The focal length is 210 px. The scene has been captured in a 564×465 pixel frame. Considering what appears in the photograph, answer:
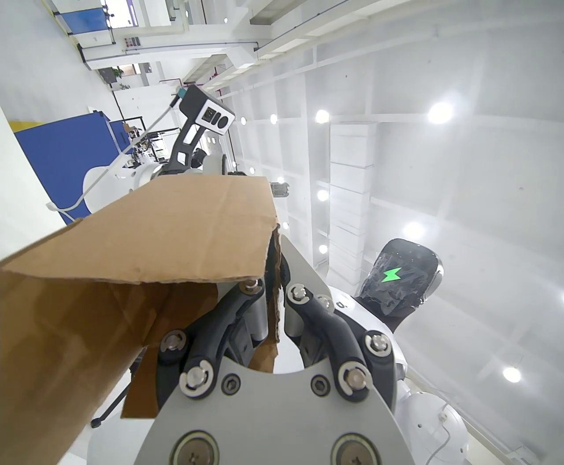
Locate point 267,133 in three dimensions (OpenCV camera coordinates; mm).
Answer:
(-223, -3223, 6402)

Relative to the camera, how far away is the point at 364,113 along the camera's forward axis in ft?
13.551

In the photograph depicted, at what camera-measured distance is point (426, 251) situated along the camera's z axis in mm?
534

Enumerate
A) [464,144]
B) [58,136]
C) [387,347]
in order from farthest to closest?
1. [464,144]
2. [58,136]
3. [387,347]

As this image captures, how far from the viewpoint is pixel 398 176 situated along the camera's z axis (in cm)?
404.2

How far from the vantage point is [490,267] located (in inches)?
129.32

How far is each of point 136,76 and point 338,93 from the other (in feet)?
19.110

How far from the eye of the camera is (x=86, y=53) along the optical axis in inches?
175.18

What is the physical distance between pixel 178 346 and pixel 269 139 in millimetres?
7067

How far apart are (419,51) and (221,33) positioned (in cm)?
479.0

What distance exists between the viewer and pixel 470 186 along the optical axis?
3.204 metres

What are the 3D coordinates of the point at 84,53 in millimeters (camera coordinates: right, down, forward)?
(-4508, -4383, 4434)

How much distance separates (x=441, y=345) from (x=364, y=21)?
6.504 m

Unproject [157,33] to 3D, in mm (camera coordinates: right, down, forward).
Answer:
(-2902, -5055, 4793)

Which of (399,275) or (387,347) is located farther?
(399,275)

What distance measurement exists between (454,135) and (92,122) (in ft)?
14.778

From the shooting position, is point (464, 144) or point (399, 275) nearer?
point (399, 275)

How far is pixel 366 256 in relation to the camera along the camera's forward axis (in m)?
5.230

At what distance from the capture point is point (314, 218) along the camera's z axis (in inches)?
234.87

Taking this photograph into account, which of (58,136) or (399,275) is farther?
(58,136)

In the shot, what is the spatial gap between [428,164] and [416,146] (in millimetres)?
386

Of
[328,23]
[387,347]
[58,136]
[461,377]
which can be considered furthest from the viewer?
[461,377]

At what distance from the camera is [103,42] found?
4.493 meters
